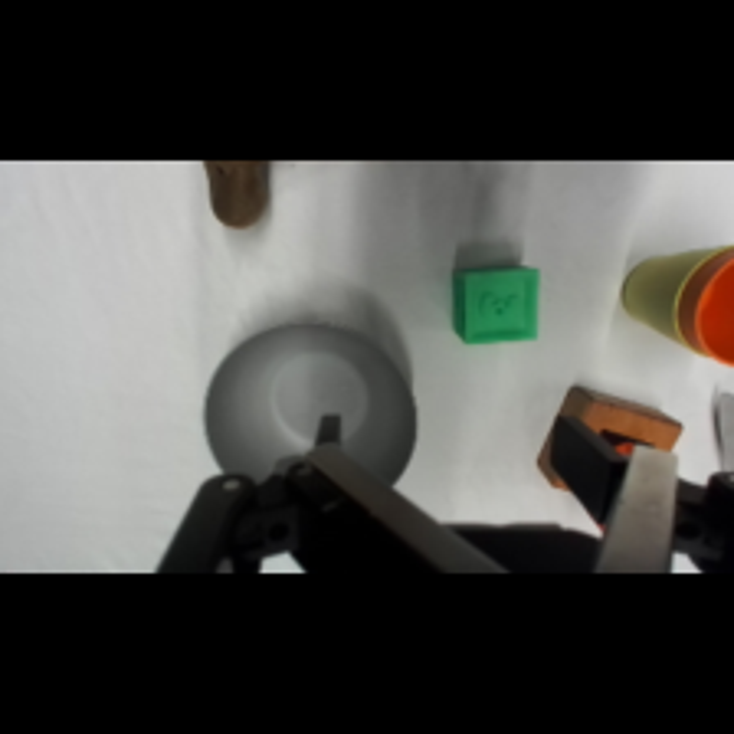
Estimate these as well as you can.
How far into the scene is the grey bowl @ column 309, row 401, counting from the camera? (in millimetres) Answer: 377 millimetres
If I'm looking through this camera, how far away is the point at column 460, row 332? (in millimetres) Answer: 324 millimetres
Any idea how far the point at column 709, row 326 is from the grey bowl @ column 309, row 401? (in millimetres) Answer: 308 millimetres
How far is the point at column 50, row 342 from where the picture was taken? (in millimetres) Answer: 365 millimetres
Which is farther out, the point at column 709, row 326 or the point at column 158, row 362? Answer: the point at column 158, row 362
How far away from the viewer does the point at column 178, row 470 sit? (in millimetres) Answer: 401 millimetres
Depth to the point at column 73, row 348, please. (in millimetres) Answer: 367 millimetres
